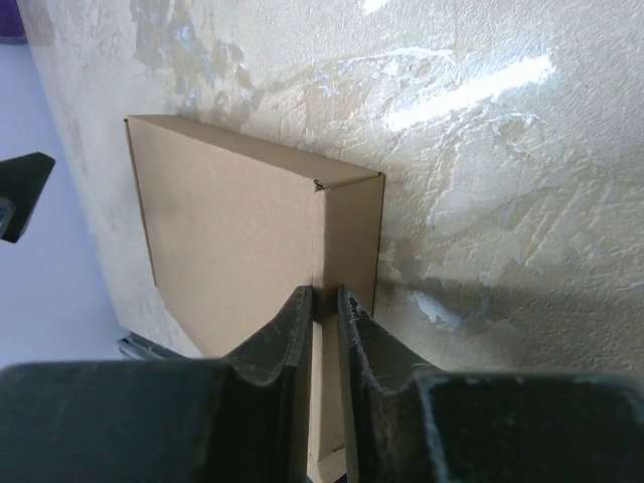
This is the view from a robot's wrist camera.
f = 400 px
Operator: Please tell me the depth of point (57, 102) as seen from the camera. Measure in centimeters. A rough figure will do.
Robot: approx. 59 cm
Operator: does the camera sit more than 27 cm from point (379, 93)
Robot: no
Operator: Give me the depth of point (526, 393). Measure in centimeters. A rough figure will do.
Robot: approx. 3 cm
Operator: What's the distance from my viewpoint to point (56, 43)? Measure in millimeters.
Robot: approx. 485 mm
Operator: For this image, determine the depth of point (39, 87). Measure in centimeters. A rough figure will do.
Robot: approx. 68 cm
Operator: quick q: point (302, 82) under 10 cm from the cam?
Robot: no
